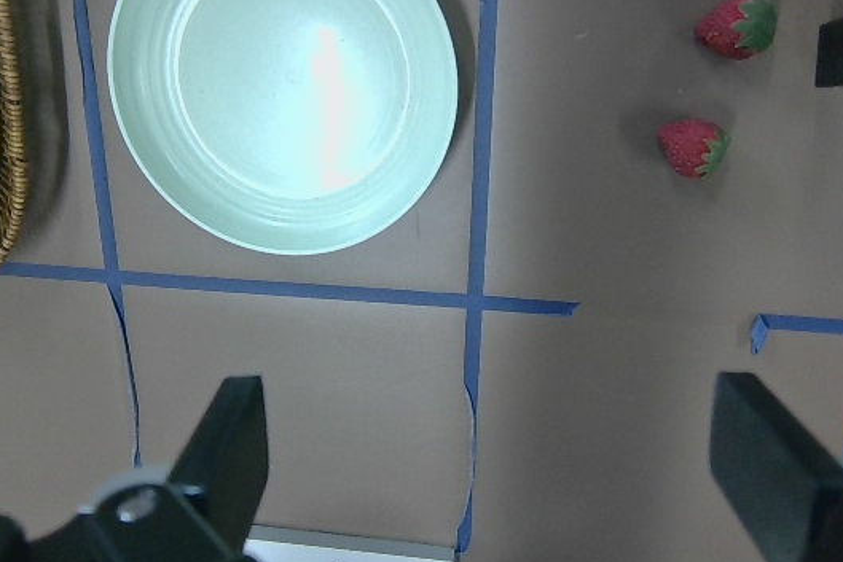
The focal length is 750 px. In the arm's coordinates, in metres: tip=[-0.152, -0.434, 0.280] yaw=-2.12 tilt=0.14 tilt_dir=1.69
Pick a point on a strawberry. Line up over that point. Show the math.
Strawberry: pixel (737, 29)
Spot straight below the gripper: (516, 138)
Gap right in the image ≈ 0.107 m
Gap up in the image ≈ 0.061 m
Image right, in the arm's axes = (cos(yaw), sin(yaw)) = (cos(-2.12), sin(-2.12)) = (-0.522, -0.853)
Image up, in the arm's axes = (-sin(yaw), cos(yaw)) = (0.853, -0.522)
Move = gap right * image right + gap up * image up = 0.107 * (-0.522, -0.853) + 0.061 * (0.853, -0.522) = (-0.004, -0.123) m
Goal = tip + move = (-0.152, -0.434) + (-0.004, -0.123) = (-0.156, -0.557) m
Distance to move = sqrt((-0.004)^2 + (-0.123)^2) = 0.123 m
Lined up before moving (within 0.02 m)? 0.123 >= 0.02, so no
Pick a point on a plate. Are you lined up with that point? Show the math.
Plate: pixel (284, 62)
Spot straight below the gripper: (516, 138)
Gap right in the image ≈ -0.130 m
Gap up in the image ≈ 0.044 m
Image right, in the arm's axes = (cos(yaw), sin(yaw)) = (cos(-2.12), sin(-2.12)) = (-0.522, -0.853)
Image up, in the arm's axes = (-sin(yaw), cos(yaw)) = (0.853, -0.522)
Move = gap right * image right + gap up * image up = -0.130 * (-0.522, -0.853) + 0.044 * (0.853, -0.522) = (0.105, 0.088) m
Goal = tip + move = (-0.152, -0.434) + (0.105, 0.088) = (-0.047, -0.346) m
Distance to move = sqrt(0.105^2 + 0.088^2) = 0.137 m
Lined up (within 0.02 m)? 0.137 >= 0.02, so no
